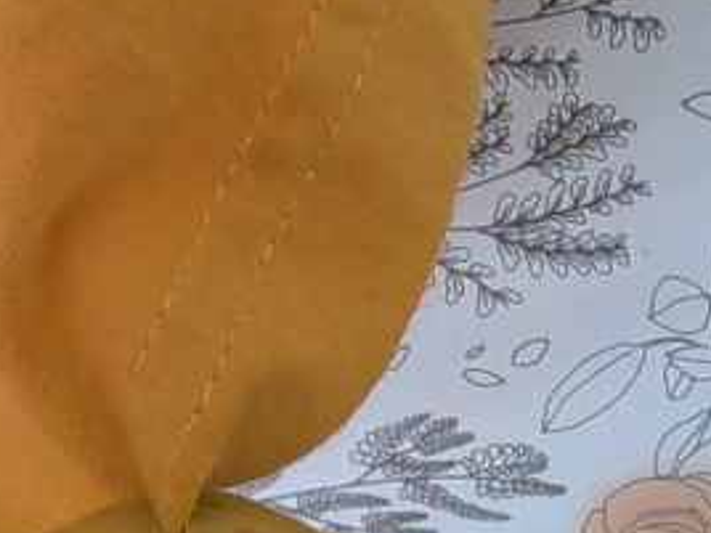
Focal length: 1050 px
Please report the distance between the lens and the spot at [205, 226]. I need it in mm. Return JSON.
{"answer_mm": 100}
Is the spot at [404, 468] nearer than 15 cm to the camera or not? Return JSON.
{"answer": false}
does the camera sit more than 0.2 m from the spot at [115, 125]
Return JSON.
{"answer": false}
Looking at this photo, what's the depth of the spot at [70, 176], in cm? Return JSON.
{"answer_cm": 9.7}
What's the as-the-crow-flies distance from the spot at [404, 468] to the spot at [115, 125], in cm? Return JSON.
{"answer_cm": 10.7}
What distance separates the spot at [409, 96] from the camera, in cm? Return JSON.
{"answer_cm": 10.7}
